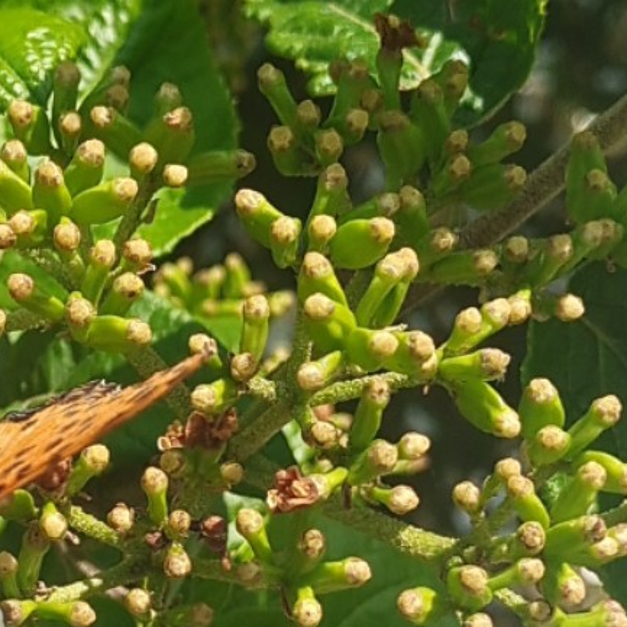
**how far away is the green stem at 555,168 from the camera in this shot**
That's 220 millimeters.

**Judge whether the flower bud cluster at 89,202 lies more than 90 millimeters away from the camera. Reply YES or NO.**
YES

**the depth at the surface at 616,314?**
Roughly 228 millimeters.

